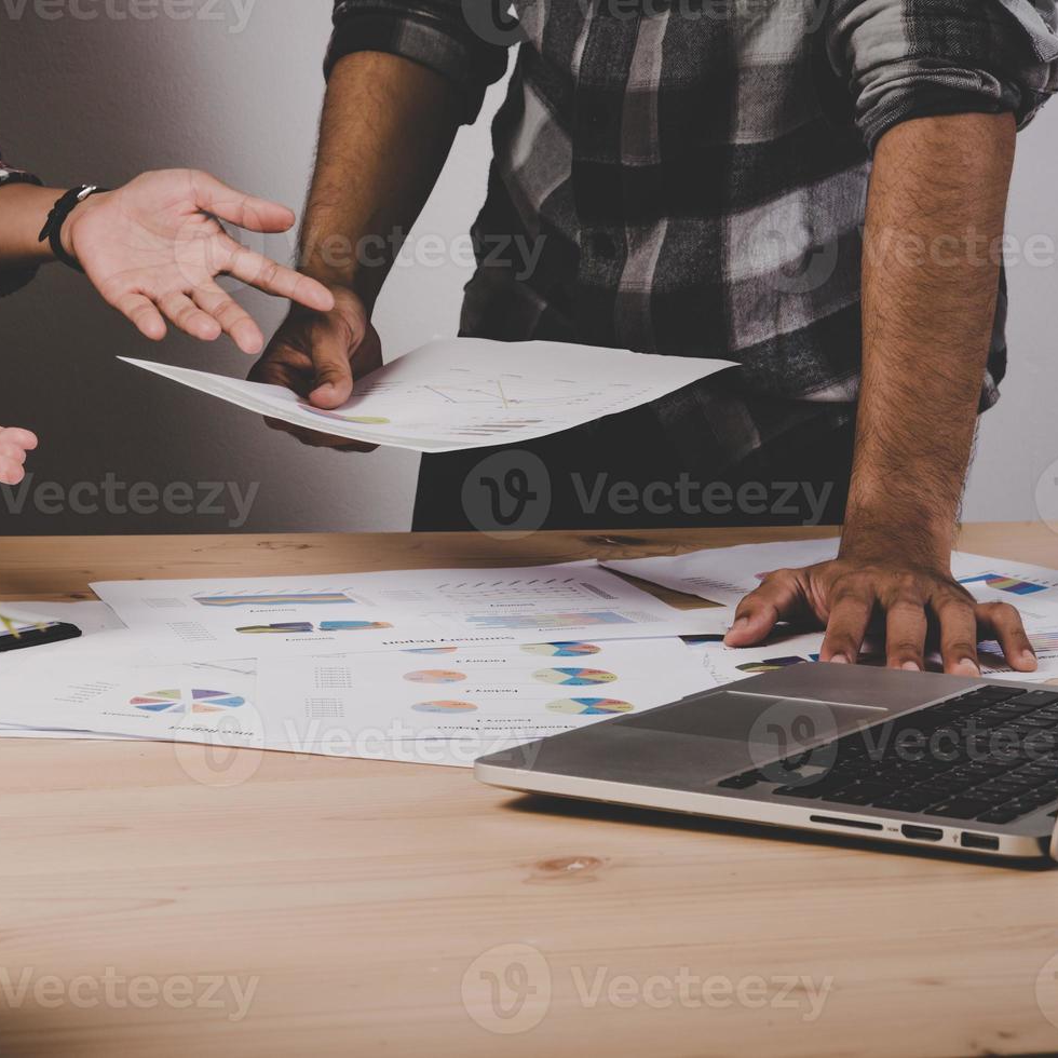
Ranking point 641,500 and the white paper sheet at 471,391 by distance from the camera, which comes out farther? point 641,500
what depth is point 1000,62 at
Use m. 1.19
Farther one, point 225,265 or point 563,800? point 225,265
